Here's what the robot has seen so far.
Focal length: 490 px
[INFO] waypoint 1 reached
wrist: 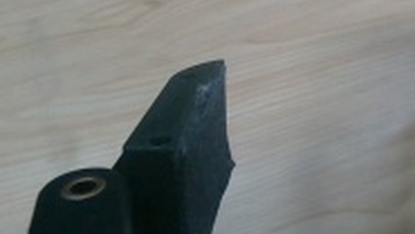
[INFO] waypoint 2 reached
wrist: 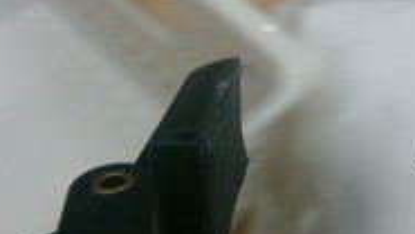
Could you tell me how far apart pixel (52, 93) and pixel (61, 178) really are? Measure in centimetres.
About 4.8 centimeters.

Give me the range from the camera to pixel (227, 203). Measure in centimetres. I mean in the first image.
About 20.8 centimeters.

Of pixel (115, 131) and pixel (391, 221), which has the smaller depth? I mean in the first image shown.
Pixel (391, 221).

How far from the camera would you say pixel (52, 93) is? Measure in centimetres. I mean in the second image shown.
About 24.9 centimeters.

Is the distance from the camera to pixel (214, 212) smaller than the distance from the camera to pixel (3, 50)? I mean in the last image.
Yes.

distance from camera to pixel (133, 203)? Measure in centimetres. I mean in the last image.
About 7.0 centimeters.

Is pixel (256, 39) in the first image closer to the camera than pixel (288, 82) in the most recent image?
No.

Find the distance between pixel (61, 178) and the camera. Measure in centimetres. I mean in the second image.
About 22.3 centimeters.

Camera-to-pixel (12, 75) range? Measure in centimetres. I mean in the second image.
About 25.7 centimeters.

